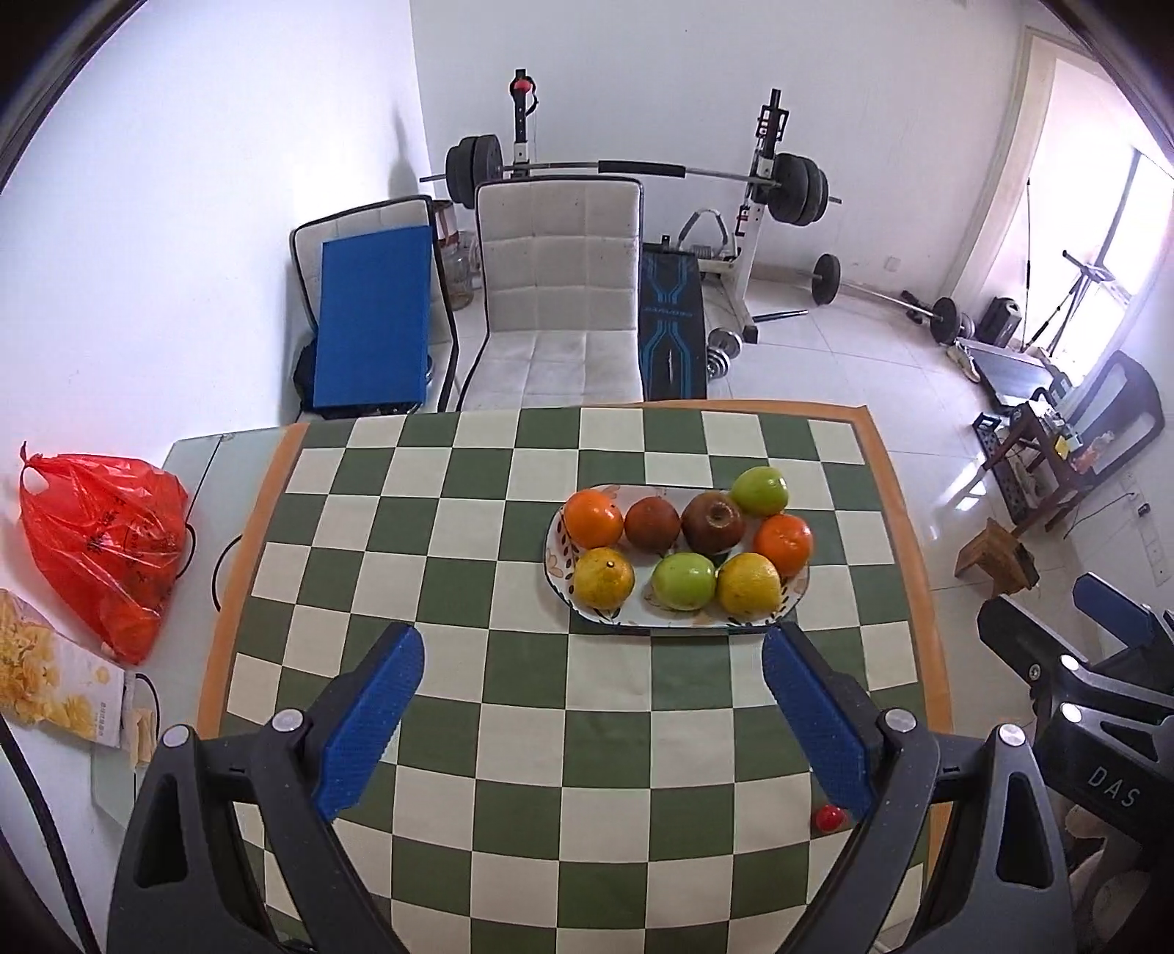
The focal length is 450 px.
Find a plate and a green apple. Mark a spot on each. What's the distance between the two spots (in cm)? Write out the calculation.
Plate: pixel (642, 610), depth ~ 42.4 cm
Green apple: pixel (682, 577), depth ~ 39.8 cm
Difference across the image ~ 5.0 cm
Depth difference = 42.4 - 39.8 = 2.6 cm
Straight-line distance = sqrt(difference across the image**2 + depth difference**2) = sqrt(5.0**2 + 2.6**2) = 5.6 cm
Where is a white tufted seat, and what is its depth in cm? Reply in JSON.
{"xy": [560, 240], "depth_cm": 95.1}
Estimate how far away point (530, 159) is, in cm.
141.7
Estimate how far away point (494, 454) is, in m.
0.538
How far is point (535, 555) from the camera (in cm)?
46.7
